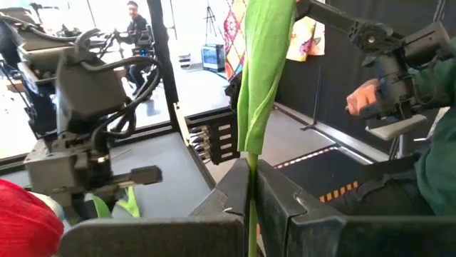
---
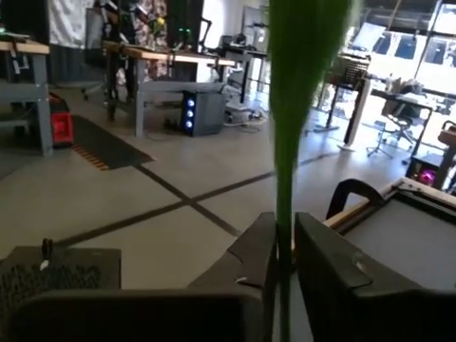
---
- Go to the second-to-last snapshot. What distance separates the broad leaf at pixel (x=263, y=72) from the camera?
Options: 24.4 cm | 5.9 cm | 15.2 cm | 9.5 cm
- 9.5 cm
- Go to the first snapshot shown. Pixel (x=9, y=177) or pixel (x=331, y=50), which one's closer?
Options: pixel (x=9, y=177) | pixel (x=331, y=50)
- pixel (x=9, y=177)
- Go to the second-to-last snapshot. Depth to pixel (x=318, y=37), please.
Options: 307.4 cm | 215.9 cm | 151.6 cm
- 215.9 cm
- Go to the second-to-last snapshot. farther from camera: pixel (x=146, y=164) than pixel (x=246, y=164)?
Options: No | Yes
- Yes
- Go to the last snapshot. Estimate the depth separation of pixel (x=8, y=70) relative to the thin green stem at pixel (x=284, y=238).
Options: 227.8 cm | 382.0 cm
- 227.8 cm
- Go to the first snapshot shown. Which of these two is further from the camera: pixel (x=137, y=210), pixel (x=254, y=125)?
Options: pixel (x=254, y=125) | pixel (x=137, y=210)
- pixel (x=137, y=210)
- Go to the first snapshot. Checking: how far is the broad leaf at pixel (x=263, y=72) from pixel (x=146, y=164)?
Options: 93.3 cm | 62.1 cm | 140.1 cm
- 62.1 cm
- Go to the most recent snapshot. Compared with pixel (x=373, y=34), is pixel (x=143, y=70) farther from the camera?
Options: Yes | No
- No
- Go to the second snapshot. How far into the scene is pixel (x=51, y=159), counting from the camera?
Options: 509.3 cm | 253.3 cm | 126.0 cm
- 253.3 cm
